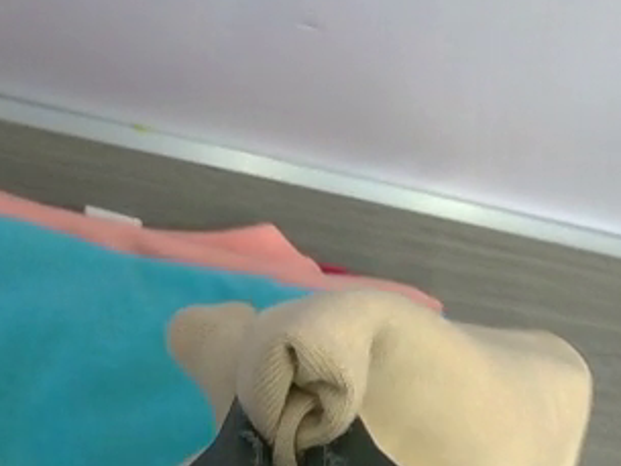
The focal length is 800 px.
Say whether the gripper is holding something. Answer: Yes, the gripper is pinching a piece of fabric.
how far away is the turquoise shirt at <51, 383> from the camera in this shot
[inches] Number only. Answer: 11
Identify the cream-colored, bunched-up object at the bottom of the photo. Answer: A piece of cloth or clothing
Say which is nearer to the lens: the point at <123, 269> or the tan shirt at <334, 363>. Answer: tan shirt at <334, 363>
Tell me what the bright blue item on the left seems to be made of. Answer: Fabric
